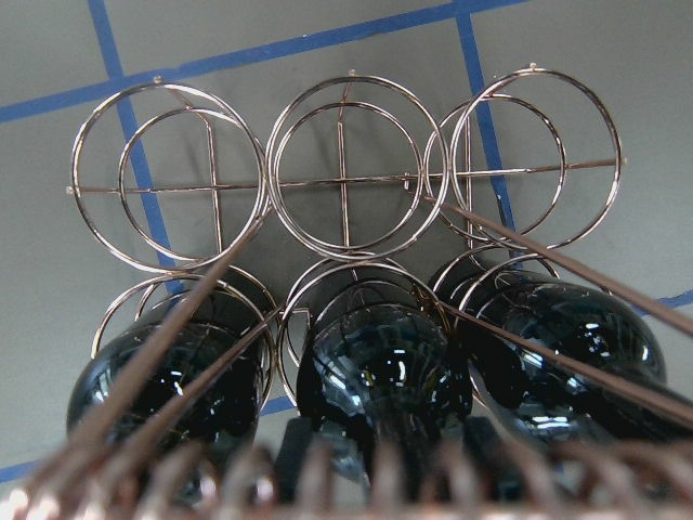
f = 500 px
Comparing how far point <222, 93> and point <197, 399> are from the camera, the farther is point <222, 93>.
Comparing how far point <329, 505> and point <412, 169> are from the camera, the farther is point <412, 169>.
As the crow flies, point <5, 152> to point <222, 93> is 5.8 inches.
In this image, the depth of point <5, 152> is roughly 13.0 inches.
